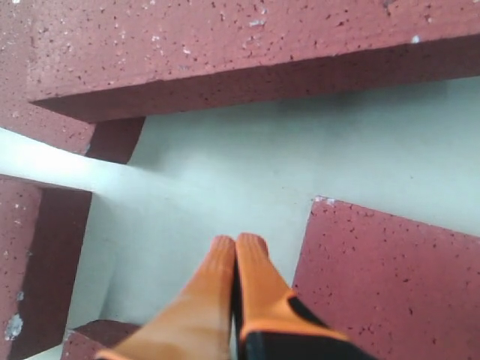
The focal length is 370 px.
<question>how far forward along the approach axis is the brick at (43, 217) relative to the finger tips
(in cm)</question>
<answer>12.3 centimeters</answer>
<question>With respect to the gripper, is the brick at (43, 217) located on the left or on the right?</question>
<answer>Left</answer>
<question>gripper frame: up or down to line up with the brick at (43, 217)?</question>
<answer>Down</answer>
